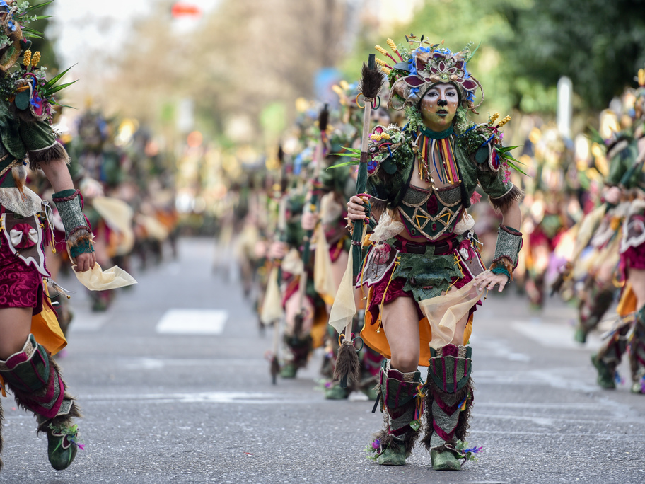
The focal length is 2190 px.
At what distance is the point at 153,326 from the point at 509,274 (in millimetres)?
15922

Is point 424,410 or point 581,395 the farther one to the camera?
point 581,395

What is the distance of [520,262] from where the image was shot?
108ft

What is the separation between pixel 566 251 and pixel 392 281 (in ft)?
48.0

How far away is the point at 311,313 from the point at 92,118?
11.4m

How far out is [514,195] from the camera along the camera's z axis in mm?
11529

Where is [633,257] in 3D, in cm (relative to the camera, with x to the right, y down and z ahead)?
(242, 12, 1701)

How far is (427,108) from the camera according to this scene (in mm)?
11381

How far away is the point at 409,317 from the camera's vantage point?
11397 mm

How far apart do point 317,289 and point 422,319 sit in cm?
525

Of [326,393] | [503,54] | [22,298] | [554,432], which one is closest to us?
[22,298]

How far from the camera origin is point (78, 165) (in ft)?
76.1

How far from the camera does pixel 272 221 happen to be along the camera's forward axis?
87.1 ft

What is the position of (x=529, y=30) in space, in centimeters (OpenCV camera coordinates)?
(407, -417, 4308)

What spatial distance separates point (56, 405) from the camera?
10.7 metres

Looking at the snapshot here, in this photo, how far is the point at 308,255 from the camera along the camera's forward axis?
17641 millimetres

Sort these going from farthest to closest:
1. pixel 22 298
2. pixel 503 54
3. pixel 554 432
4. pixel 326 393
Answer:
pixel 503 54, pixel 326 393, pixel 554 432, pixel 22 298

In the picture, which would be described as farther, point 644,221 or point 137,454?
point 644,221

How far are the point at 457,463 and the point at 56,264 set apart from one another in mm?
13480

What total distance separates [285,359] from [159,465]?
7402 mm

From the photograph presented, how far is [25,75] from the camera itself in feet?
35.3

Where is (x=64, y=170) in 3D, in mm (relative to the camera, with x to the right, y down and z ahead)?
(-1283, -354, 10894)

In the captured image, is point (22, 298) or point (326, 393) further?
point (326, 393)
